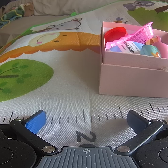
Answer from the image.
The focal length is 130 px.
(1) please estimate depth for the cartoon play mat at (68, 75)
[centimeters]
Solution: 22
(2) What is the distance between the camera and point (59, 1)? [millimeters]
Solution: 1160
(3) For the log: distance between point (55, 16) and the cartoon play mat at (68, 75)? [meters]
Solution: 1.22
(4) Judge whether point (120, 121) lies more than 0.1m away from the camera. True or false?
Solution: true
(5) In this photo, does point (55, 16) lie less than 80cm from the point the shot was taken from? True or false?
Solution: false
